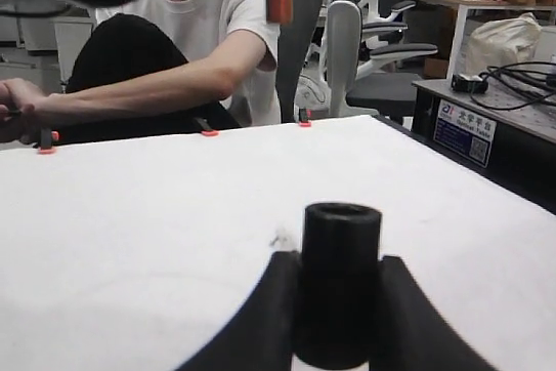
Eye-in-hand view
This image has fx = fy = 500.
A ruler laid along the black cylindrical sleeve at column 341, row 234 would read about 35 mm.
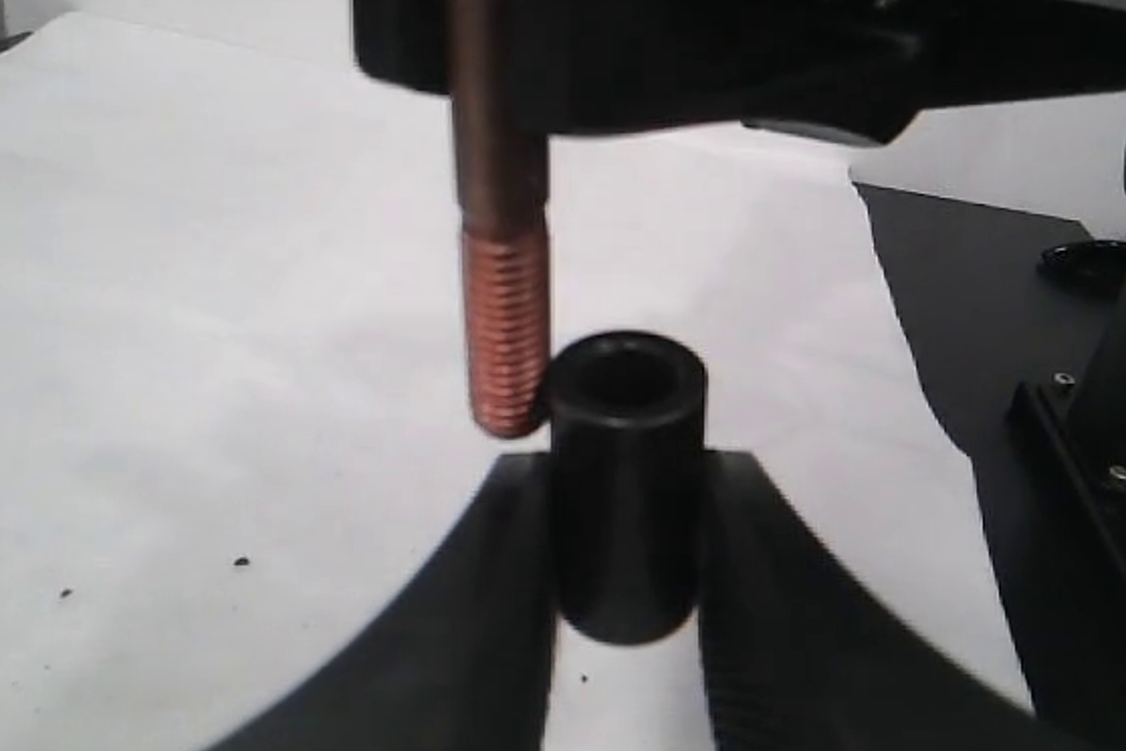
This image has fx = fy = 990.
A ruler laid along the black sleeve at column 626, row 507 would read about 35 mm.
